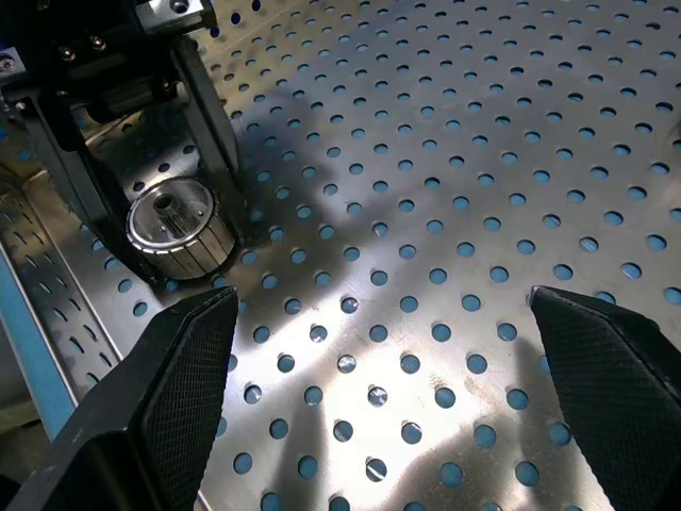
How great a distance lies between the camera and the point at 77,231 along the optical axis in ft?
0.629

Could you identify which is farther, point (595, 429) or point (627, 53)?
point (627, 53)

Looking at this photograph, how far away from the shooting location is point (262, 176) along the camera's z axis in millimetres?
191

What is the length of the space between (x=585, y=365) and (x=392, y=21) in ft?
0.700

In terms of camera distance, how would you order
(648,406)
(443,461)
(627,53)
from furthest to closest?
(627,53), (443,461), (648,406)

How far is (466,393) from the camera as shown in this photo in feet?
0.428

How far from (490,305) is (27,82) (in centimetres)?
17.0

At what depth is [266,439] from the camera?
0.440 feet

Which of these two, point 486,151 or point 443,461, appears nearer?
point 443,461

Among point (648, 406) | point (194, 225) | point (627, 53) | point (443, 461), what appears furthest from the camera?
point (627, 53)

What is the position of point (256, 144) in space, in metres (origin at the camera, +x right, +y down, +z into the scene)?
(-0.037, -0.053, 0.201)

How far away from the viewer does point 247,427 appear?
13.7 centimetres

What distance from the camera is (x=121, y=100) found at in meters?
0.165

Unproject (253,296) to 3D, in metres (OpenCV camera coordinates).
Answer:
(-0.031, 0.015, 0.160)

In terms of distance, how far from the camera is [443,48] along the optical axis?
21.2 cm

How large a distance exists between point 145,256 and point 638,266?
0.565 feet

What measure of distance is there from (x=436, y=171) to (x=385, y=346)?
77mm

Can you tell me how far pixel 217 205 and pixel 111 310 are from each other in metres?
0.062

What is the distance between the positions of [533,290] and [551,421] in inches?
1.88

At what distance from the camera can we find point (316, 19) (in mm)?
245

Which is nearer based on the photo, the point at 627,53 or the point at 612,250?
the point at 612,250

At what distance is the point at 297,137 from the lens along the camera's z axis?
0.198 m

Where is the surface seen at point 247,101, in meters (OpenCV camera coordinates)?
(-0.045, -0.080, 0.218)
